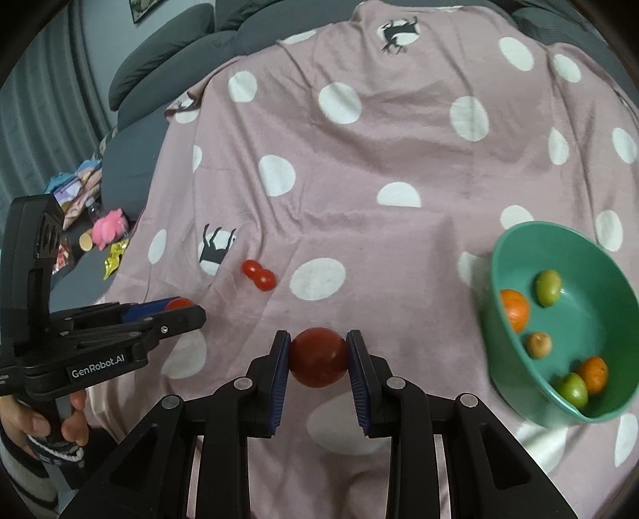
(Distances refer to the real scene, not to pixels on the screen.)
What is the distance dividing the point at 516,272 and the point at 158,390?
414mm

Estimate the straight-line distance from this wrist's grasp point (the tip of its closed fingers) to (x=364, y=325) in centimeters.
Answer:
11.9

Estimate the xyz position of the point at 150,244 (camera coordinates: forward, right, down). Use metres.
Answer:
(0.422, -0.348, -0.061)

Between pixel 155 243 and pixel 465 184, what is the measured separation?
57.5 cm

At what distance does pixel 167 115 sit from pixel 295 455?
669mm

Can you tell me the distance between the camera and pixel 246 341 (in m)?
0.25

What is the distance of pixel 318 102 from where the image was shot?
1.026 ft

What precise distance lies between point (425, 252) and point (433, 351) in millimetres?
132

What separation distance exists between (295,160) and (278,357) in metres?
0.35

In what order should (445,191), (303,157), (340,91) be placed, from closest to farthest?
(340,91)
(445,191)
(303,157)

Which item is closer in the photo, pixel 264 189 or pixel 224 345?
pixel 224 345

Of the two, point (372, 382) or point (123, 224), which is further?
point (123, 224)

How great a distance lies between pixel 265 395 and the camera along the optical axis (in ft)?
0.25

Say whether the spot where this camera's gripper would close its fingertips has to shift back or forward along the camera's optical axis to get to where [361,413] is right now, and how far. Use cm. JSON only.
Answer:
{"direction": "back", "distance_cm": 5.3}

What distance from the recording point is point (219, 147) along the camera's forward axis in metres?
0.37

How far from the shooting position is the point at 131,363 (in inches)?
3.63

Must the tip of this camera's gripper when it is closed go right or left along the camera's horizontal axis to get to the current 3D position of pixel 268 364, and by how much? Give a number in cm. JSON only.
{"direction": "left", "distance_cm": 2.1}

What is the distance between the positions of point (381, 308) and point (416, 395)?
181 millimetres

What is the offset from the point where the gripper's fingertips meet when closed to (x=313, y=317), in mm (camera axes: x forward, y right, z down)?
(131, -6, 11)

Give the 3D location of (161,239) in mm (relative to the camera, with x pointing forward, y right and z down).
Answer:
(408, -306, -66)

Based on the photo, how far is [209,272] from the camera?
0.34 m

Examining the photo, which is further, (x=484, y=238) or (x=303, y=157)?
(x=303, y=157)

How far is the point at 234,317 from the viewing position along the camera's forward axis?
0.926ft

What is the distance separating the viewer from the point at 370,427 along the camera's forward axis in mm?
66

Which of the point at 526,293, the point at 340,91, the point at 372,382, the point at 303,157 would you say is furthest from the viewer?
the point at 303,157

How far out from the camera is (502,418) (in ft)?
0.43

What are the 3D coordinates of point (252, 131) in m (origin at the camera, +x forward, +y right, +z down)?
(0.356, -0.112, -0.239)
